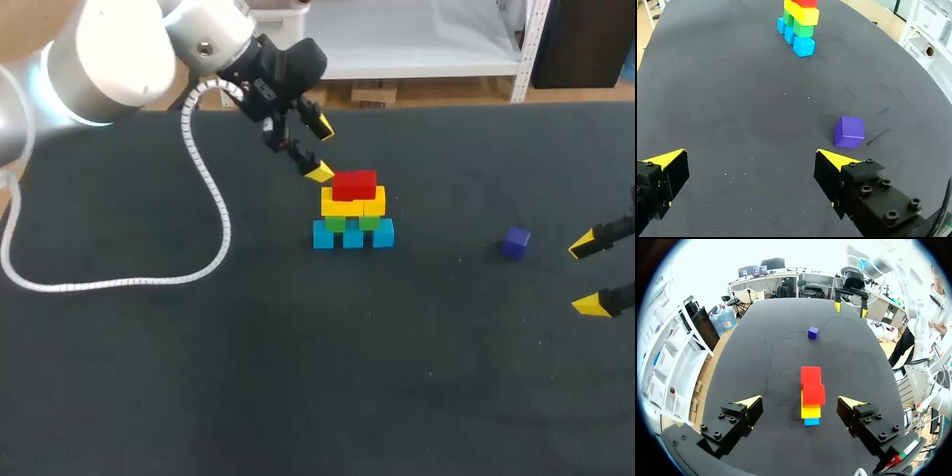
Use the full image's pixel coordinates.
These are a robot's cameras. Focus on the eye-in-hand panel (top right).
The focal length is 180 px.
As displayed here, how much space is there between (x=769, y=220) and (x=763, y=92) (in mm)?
182

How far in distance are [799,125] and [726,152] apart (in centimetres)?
10.3

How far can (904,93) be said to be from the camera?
30.5cm

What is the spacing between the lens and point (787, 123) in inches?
9.48

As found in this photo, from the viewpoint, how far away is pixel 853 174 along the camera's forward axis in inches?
2.84

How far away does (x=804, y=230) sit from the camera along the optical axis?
16.7cm

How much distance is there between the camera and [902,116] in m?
0.271

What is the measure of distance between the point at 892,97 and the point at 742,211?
0.299 m

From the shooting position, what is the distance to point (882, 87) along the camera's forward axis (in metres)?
0.305

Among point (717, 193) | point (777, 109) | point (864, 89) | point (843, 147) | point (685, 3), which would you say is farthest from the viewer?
point (685, 3)

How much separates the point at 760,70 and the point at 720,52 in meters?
0.102

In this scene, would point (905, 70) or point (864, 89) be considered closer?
point (864, 89)

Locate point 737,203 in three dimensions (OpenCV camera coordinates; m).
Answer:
(-0.057, 0.097, 0.174)

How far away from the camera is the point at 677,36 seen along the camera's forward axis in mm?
334

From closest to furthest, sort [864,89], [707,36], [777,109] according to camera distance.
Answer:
[777,109] < [864,89] < [707,36]

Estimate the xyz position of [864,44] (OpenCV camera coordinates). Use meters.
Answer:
(0.179, -0.168, 0.382)

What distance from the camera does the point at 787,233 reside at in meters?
0.163

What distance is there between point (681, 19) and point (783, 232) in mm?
575

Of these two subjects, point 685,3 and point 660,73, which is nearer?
point 660,73

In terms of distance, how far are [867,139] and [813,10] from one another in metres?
0.230

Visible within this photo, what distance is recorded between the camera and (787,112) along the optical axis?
251mm

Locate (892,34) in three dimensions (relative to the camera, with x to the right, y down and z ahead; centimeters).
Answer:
(143.3, -106.1, 199.9)

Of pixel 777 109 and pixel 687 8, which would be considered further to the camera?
pixel 687 8
